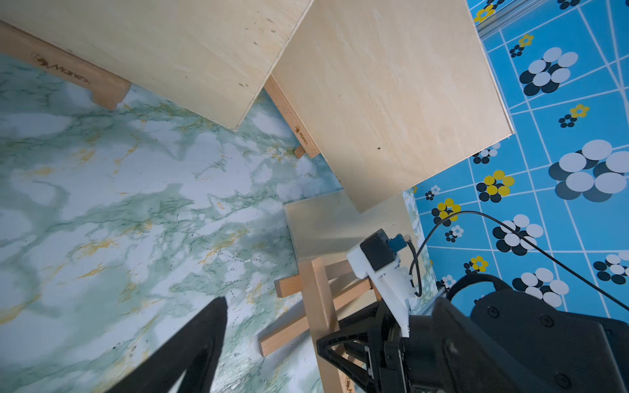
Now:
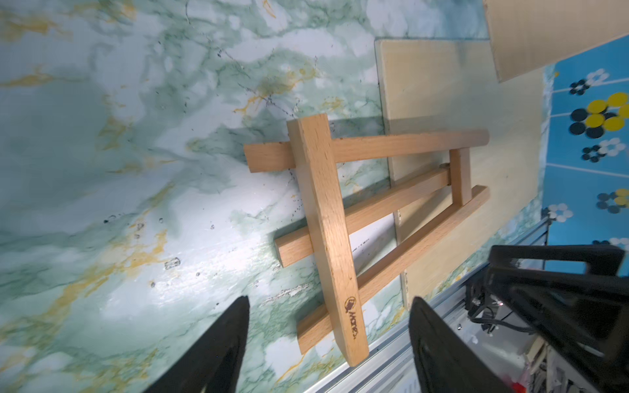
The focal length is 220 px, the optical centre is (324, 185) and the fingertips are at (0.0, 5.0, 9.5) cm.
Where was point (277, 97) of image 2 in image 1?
[224, 249]
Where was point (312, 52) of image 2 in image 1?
[245, 220]
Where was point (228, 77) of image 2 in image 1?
[196, 245]
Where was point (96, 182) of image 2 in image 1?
[113, 322]
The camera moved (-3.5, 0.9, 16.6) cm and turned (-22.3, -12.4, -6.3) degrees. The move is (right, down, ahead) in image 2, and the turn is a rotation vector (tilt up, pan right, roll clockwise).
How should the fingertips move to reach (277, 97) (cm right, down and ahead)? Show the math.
Match in image 1: (224, 249)
Lens distortion: small, but non-square pixels can throw off triangulation
Depth ≈ 17.4 cm
Right of the camera ≈ -3.7 cm
Down from the camera ≈ -6.5 cm
Offset = (right, down, depth) - fingertips = (-3.7, -6.5, 17.4) - (0.0, 5.0, 9.5) = (-3.7, -11.5, 7.9) cm
Between the fingers? no
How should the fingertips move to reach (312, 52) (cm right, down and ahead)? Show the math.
Match in image 1: (245, 220)
Lens distortion: small, but non-square pixels can throw off triangulation
Depth ≈ 18.5 cm
Right of the camera ≈ -1.1 cm
Down from the camera ≈ -10.4 cm
Offset = (right, down, depth) - fingertips = (-1.1, -10.4, 18.5) - (0.0, 5.0, 9.5) = (-1.1, -15.4, 9.0) cm
Between the fingers? no
